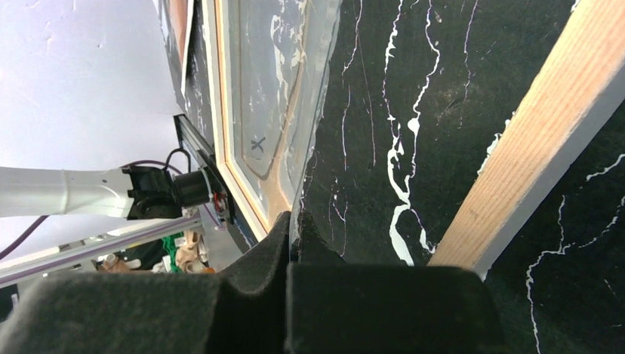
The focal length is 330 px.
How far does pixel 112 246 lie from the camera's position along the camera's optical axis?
2.708 ft

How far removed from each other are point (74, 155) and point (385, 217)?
803 mm

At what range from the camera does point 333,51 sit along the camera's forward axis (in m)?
0.19

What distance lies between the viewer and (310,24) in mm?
205

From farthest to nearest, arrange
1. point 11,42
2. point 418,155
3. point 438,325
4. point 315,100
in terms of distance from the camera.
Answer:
1. point 11,42
2. point 315,100
3. point 418,155
4. point 438,325

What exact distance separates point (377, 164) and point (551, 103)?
0.10 meters

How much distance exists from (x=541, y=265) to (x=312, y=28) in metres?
0.17

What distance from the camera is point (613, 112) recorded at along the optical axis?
0.09 metres

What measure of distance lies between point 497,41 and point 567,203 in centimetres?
5.8

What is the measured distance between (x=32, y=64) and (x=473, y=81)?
2.681ft

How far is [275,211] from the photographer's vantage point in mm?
351

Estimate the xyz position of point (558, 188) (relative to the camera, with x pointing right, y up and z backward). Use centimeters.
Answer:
(8.0, -0.4, -10.5)

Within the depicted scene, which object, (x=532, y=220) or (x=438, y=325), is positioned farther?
(x=532, y=220)

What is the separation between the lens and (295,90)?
24.3cm

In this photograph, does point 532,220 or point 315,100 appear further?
point 315,100

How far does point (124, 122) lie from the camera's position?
2.496 feet

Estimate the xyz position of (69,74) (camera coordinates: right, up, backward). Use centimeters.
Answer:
(-50.2, 21.2, -67.0)

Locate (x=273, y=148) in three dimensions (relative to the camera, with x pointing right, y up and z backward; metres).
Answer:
(-0.036, 0.027, -0.309)

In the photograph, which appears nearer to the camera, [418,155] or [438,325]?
[438,325]

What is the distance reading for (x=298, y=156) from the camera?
0.874 feet

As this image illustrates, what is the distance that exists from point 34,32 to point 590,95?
0.84m

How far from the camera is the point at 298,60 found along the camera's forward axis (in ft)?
0.75

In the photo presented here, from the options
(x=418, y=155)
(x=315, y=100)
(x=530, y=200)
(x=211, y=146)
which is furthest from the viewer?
(x=211, y=146)
